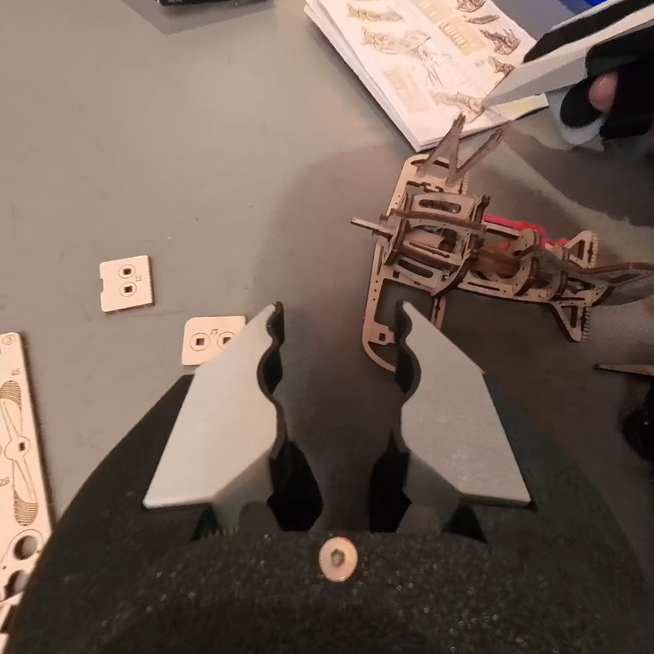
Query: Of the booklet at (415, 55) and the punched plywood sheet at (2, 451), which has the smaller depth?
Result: the punched plywood sheet
